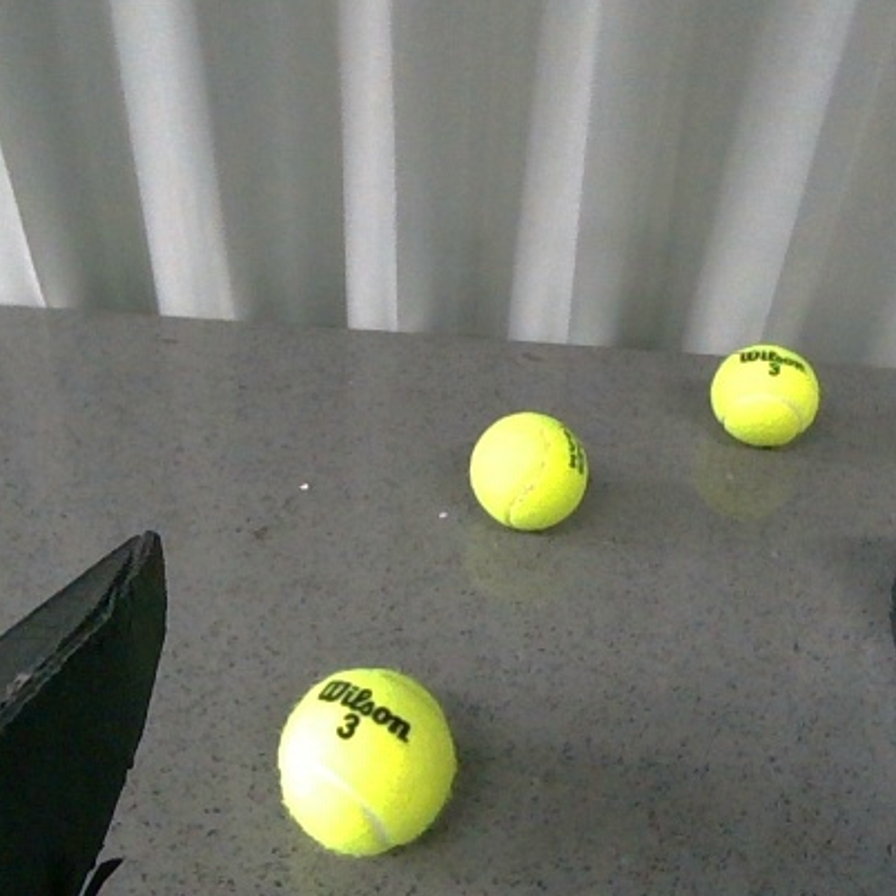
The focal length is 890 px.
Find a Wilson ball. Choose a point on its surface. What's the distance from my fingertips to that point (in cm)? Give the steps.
Where the fingertips would meet: pixel (518, 573), depth ≈ 10.2 cm
Wilson ball: pixel (366, 758), depth ≈ 31.8 cm
Ahead = object depth − fingertip depth = 31.8 − 10.2 = 21.6 cm
Right of the fingertips ≈ -3.5 cm
Down from the fingertips ≈ 11.3 cm
Distance = √(ahead² + right² + down²) = √(21.6² + (-3.5)² + 11.3²) = 24.6 cm
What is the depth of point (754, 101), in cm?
61.6
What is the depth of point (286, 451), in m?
0.57
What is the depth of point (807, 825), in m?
0.37
